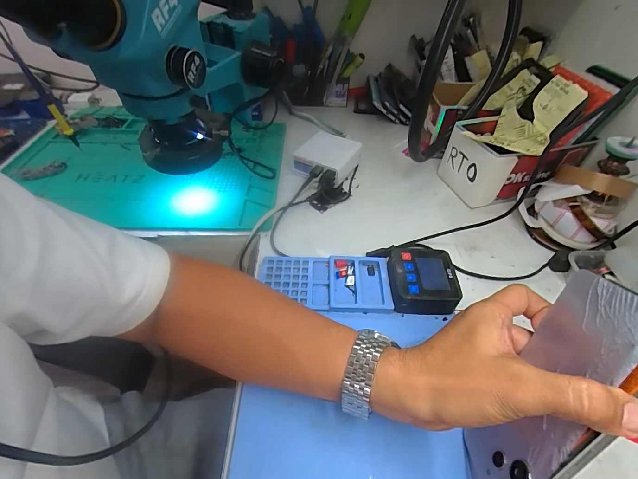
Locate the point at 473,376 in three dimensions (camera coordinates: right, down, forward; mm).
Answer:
(95, 84, 191)

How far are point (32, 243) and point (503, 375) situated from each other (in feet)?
0.98

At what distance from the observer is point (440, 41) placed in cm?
34.2

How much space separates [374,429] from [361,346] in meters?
0.09

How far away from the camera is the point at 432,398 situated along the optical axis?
0.656 feet

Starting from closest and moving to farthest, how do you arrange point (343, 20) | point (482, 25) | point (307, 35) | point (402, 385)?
point (402, 385)
point (482, 25)
point (343, 20)
point (307, 35)

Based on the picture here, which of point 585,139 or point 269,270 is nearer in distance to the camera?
point 269,270

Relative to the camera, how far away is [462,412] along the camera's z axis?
0.19 m

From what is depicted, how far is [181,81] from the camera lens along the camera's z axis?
29.2 cm

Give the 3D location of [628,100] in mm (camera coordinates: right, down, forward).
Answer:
(408, -182, 408)

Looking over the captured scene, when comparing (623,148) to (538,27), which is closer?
(623,148)

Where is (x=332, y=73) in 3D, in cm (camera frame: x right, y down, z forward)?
(2.9, -35.1, 65.4)

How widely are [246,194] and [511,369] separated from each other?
0.40 metres

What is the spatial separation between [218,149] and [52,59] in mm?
663

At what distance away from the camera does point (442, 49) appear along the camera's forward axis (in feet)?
1.14

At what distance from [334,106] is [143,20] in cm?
50.9

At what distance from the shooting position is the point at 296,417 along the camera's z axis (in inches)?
10.69

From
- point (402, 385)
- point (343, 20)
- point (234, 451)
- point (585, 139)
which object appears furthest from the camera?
point (343, 20)

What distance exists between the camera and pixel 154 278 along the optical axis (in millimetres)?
267

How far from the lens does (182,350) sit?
0.29m

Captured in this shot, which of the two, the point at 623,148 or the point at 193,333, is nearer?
the point at 193,333

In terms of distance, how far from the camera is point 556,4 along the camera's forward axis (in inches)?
19.91
